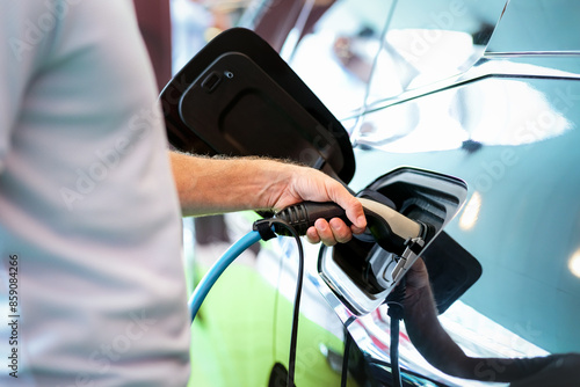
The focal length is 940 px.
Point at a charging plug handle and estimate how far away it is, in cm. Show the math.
Position in the image: (376, 220)
Opposite edges: (276, 213), (421, 231)
Span in the image = sqrt((421 - 276)^2 + (231 - 213)^2) = 146 px
Real span: about 16.9 cm
Depth = focal length * real span / span in the image = 940 * 16.9 / 146 = 108.8 cm
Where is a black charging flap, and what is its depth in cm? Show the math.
Position in the image: (253, 107)
Opposite edges: (174, 77), (353, 155)
Span in the image = sqrt((353 - 174)^2 + (155 - 77)^2) = 195 px
Real span: about 27.2 cm
Depth = focal length * real span / span in the image = 940 * 27.2 / 195 = 131.1 cm
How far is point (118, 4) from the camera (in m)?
0.759
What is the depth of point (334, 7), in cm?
136.5
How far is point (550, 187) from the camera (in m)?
0.935
